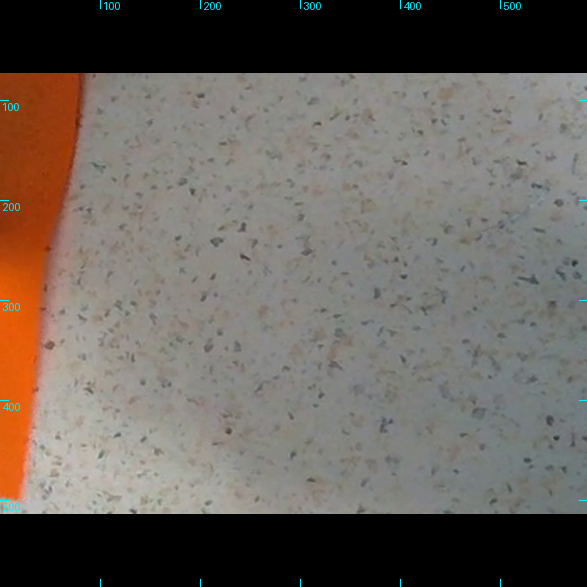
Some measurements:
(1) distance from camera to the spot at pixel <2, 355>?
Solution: 0.236 m.
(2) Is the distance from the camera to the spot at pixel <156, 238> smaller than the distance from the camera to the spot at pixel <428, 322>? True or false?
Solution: False.
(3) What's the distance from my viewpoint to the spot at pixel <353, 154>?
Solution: 0.205 m.
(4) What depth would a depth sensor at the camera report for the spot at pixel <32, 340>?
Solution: 0.233 m.
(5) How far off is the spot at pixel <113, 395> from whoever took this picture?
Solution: 0.215 m.
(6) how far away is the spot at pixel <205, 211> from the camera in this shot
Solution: 0.220 m.
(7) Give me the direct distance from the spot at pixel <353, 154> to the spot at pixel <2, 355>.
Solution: 0.143 m.
